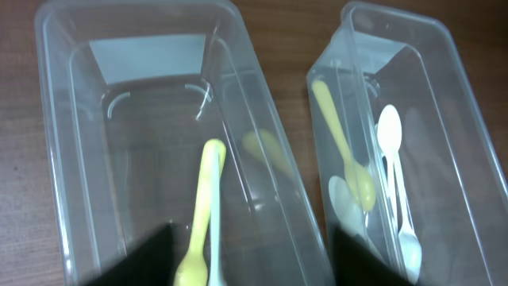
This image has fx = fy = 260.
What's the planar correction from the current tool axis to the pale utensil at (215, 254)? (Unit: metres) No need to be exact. Left 0.03 metres, then down 0.12 metres.
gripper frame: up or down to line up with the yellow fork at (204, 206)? Down.
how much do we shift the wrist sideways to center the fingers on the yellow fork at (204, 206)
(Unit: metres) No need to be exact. Left 0.04 metres.
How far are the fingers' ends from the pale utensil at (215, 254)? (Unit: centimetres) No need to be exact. 15 centimetres.
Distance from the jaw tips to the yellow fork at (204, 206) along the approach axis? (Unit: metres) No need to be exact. 0.11 metres.
